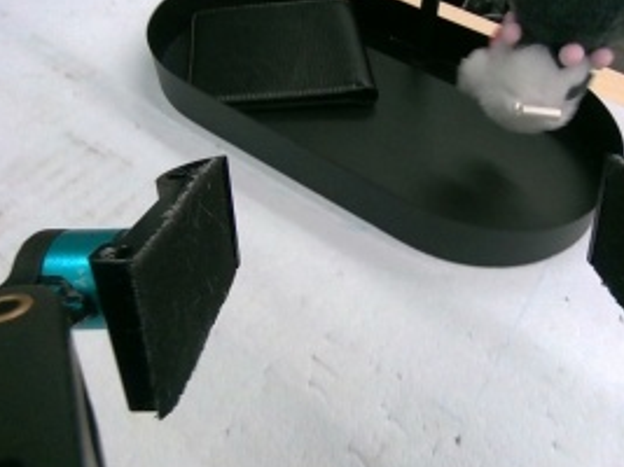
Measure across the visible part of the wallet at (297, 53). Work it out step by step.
Actual size ≈ 11.1 cm
Opposite edges: (189, 58), (366, 50)
Size in pixels = √((366 - 189)² + (58 - 50)²) = 177 px
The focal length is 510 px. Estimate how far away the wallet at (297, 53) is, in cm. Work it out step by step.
Depth = focal length · actual size / size in pixels = 510 · 11.1 / 177 = 32.0 cm
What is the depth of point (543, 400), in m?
0.203
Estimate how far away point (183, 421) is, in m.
0.188
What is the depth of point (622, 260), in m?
0.102
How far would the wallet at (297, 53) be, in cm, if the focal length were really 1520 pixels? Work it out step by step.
Depth = focal length · actual size / size in pixels = 1520 · 11.1 / 177 = 95.3 cm
